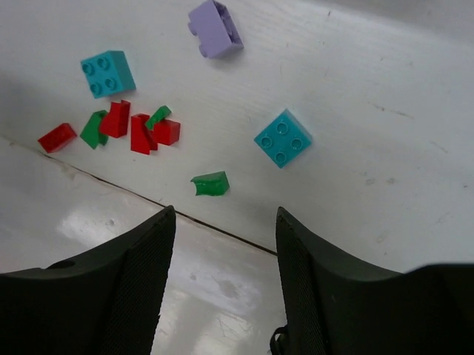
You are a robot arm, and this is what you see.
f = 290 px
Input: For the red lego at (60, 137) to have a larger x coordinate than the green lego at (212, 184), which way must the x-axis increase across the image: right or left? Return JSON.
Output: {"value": "left"}
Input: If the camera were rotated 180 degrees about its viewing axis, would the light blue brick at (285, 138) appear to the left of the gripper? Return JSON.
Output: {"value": "yes"}
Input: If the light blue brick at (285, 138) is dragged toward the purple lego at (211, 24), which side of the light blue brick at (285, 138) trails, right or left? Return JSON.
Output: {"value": "right"}
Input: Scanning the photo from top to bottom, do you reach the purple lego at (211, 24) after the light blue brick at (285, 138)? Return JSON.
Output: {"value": "no"}
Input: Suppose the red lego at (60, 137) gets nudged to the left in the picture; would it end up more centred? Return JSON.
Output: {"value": "no"}
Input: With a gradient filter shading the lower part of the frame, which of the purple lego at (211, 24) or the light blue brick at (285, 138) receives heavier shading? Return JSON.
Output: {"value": "the light blue brick"}
